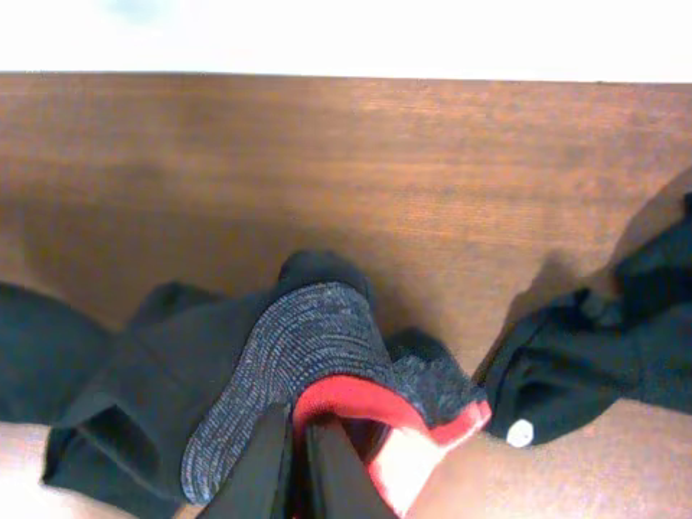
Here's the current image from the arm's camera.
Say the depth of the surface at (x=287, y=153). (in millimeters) 434 millimeters.
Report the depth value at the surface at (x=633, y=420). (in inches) 14.3 inches.
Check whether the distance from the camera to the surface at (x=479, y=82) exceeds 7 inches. Yes.
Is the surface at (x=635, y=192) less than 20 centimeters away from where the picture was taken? No.
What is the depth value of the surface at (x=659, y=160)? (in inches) 15.6 inches.
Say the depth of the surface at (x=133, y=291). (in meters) 0.426 meters.
